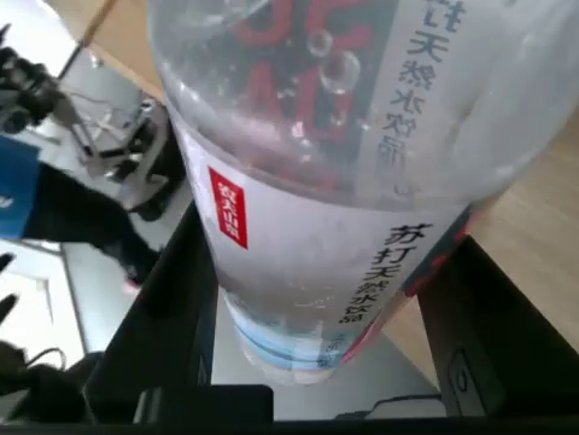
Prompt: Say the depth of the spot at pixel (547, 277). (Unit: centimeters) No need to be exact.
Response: 37 cm.

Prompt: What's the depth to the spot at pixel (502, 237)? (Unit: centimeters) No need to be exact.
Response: 41 cm.

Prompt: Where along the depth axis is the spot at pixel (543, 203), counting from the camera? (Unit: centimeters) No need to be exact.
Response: 40 cm.

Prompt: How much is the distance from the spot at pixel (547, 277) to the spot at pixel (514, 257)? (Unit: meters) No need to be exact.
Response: 0.03 m.

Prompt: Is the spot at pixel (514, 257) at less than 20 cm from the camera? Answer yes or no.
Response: No.

